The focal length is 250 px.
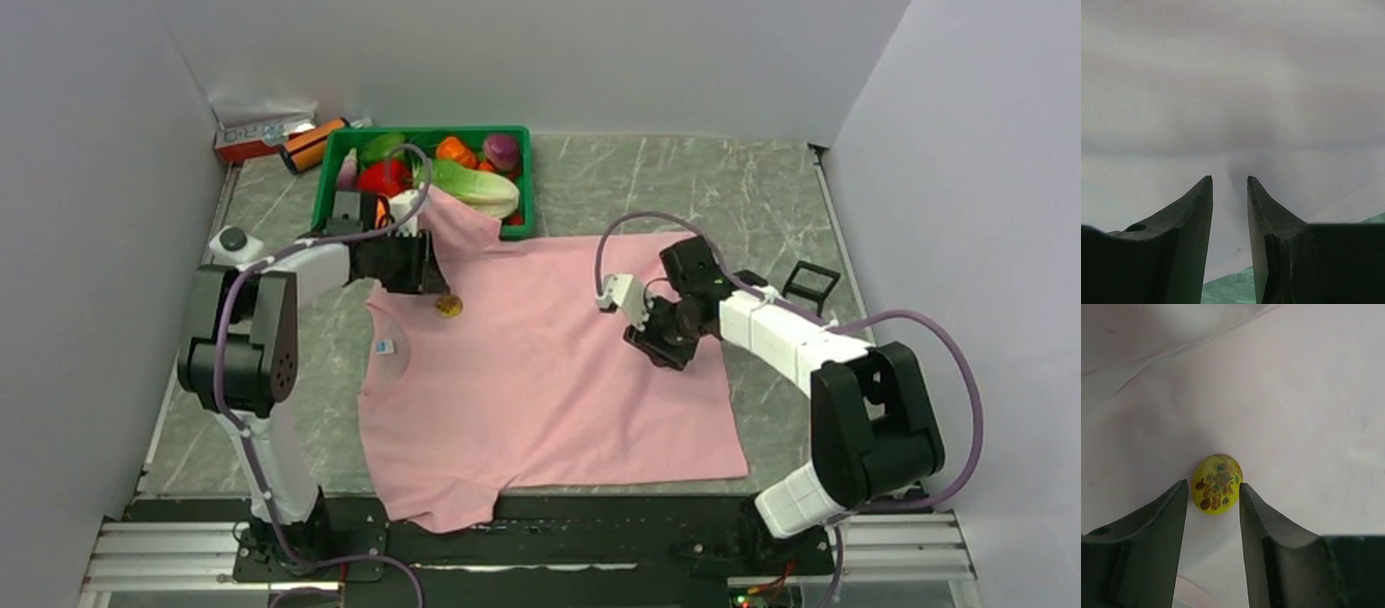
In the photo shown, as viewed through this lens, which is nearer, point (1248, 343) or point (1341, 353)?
point (1248, 343)

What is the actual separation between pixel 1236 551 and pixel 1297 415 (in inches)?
4.86

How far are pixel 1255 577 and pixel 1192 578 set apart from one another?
12.7cm

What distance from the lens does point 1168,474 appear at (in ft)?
0.53

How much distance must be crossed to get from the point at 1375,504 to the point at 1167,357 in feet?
0.91

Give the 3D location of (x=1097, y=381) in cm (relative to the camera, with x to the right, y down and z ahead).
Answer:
(-7.4, -4.1, 13.2)

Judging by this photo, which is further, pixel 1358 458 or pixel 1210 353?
pixel 1358 458

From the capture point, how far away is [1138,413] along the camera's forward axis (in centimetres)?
14.6

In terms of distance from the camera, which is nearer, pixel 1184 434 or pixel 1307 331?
pixel 1184 434

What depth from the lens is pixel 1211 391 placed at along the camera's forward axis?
0.548ft

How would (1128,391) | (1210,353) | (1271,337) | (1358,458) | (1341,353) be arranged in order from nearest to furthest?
(1128,391)
(1210,353)
(1271,337)
(1341,353)
(1358,458)

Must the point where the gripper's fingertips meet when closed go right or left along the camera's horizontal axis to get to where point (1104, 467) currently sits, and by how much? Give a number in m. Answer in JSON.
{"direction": "left", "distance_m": 0.063}

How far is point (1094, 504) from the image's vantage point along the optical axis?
142 millimetres

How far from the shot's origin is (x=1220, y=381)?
0.17 m

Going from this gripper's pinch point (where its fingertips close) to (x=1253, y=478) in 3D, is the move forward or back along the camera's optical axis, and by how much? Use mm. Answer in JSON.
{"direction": "forward", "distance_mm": 49}

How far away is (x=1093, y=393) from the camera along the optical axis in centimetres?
13.2

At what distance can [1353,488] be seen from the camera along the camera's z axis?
26.6 centimetres

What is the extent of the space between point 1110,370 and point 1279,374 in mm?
120

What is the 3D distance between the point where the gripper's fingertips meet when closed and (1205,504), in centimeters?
2.3

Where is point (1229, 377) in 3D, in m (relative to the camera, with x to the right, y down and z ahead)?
(-0.003, -0.054, 0.172)

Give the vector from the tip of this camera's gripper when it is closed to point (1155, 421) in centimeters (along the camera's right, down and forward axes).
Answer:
(-3.6, -4.0, 0.3)

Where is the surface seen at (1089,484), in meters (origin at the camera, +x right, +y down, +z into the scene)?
(-0.083, 0.016, 0.139)

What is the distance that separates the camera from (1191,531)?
178 mm

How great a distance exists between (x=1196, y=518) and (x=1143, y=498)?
0.138 ft

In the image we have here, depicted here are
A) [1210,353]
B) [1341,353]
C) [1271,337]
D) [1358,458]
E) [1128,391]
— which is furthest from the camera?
[1358,458]

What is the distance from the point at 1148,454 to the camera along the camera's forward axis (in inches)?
6.02

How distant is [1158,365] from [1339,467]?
193 mm
